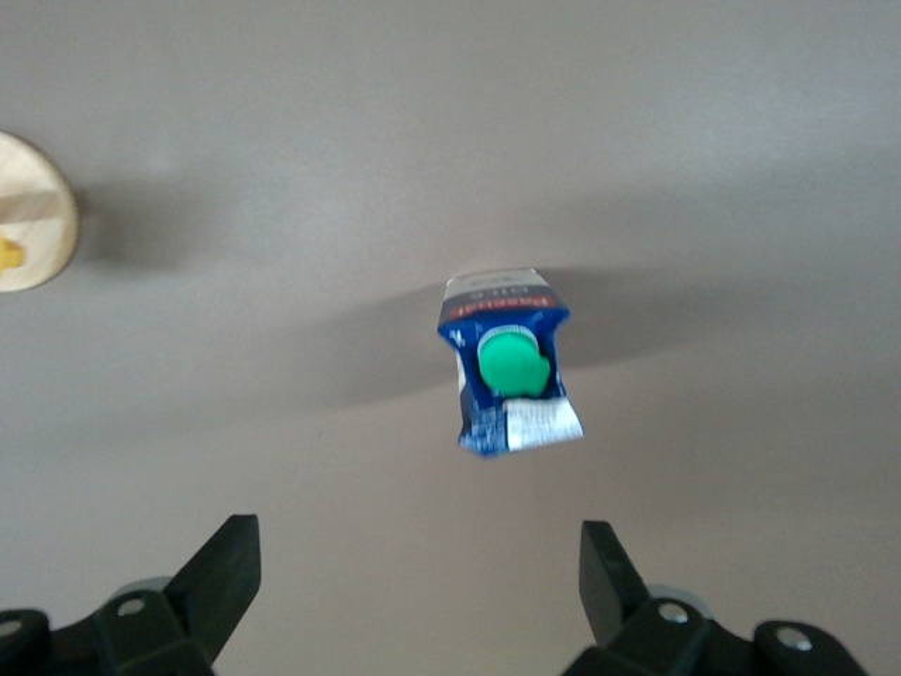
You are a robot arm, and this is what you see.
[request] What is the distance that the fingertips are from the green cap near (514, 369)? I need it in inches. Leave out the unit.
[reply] 5.0
